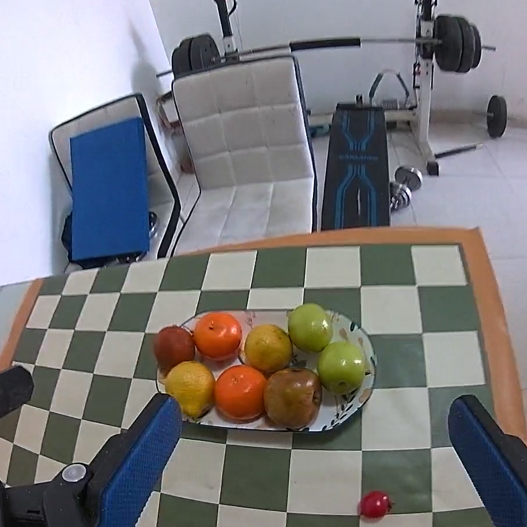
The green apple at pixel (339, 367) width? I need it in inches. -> 2.0 in wide.
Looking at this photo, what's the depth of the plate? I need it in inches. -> Estimated at 15.3 in.
